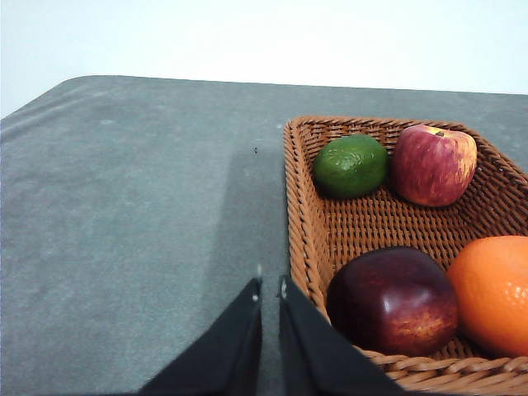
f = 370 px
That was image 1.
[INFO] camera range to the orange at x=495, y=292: 7.9 inches
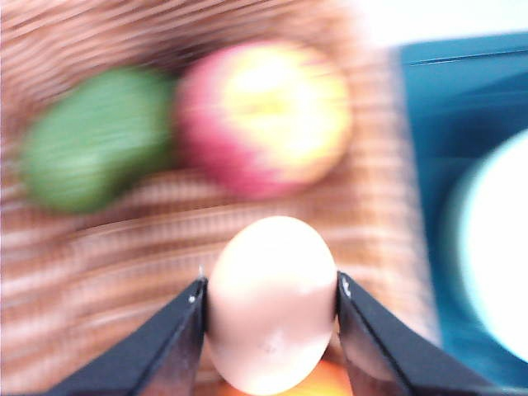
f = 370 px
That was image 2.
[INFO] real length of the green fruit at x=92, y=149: 3.1 inches
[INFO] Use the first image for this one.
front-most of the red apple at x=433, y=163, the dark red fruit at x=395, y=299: the dark red fruit
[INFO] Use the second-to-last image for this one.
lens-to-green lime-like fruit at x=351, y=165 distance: 13.0 inches
